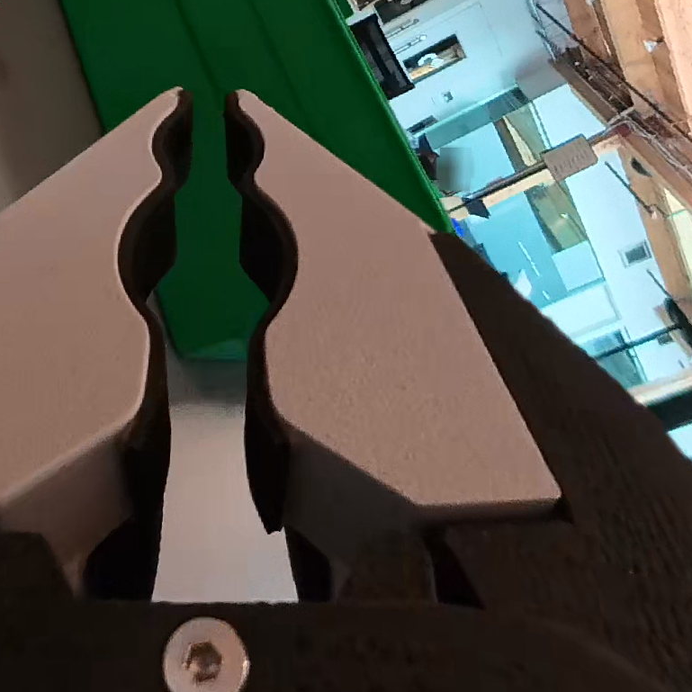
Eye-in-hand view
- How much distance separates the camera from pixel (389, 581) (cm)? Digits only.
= 7
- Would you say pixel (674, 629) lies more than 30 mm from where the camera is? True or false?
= true
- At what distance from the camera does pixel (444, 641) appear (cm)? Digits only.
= 6
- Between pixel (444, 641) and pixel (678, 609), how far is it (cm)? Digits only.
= 2
